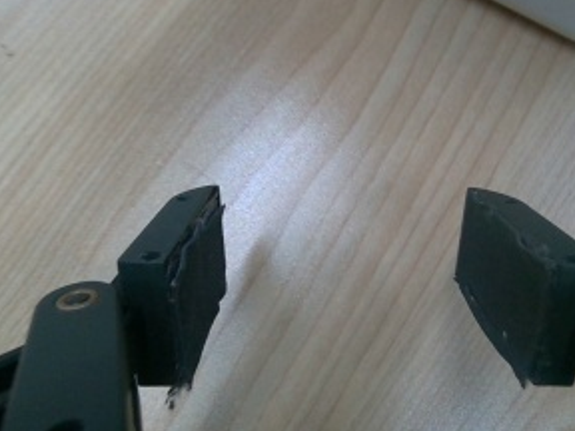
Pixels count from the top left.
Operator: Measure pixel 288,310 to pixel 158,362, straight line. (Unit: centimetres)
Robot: roughly 5 cm
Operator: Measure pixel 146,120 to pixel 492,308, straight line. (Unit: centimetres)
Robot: roughly 11 cm
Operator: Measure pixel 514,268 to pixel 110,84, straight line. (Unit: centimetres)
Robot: roughly 13 cm
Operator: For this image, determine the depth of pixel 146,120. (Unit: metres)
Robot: roughly 0.14 m
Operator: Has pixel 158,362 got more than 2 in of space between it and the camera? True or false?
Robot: true
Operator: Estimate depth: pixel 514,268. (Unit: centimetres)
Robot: roughly 8 cm
